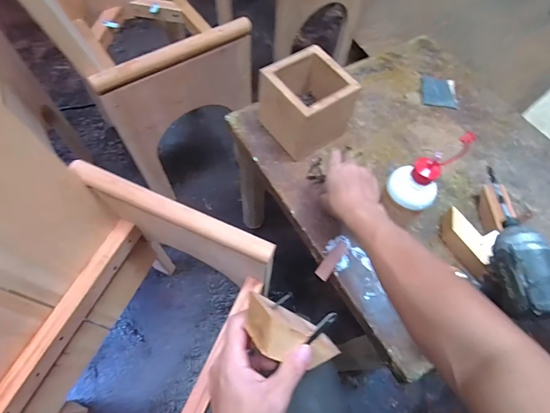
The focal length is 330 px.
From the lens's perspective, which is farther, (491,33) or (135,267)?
(491,33)

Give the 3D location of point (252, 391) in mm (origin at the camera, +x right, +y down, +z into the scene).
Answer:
(-20, 169, 306)

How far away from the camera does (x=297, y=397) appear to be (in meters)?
0.447

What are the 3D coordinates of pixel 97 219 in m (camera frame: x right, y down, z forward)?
(-0.337, 0.024, 0.635)

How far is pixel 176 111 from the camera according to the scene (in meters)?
0.890

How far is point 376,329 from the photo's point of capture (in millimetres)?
538

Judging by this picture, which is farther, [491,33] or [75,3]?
[491,33]

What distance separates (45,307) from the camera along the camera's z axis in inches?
23.09

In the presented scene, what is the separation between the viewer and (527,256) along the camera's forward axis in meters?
0.370

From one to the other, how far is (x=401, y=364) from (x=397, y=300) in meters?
0.201

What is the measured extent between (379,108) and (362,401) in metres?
0.794

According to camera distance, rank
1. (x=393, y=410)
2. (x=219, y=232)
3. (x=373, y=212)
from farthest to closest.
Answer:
(x=393, y=410)
(x=219, y=232)
(x=373, y=212)

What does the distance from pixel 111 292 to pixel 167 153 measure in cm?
74.0

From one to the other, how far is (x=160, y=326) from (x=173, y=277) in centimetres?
15.1

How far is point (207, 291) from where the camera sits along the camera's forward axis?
1068 mm

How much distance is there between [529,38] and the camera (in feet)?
3.498

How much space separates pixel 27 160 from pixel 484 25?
146.1 cm

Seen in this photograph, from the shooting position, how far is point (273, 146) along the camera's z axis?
2.269ft

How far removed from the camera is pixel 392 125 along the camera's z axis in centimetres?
75.1

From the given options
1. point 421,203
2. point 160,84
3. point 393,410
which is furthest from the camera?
point 393,410

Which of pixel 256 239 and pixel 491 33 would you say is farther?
pixel 491 33

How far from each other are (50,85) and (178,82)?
1095 millimetres

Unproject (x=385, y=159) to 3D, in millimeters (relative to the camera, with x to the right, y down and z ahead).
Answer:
(236, -101, 713)
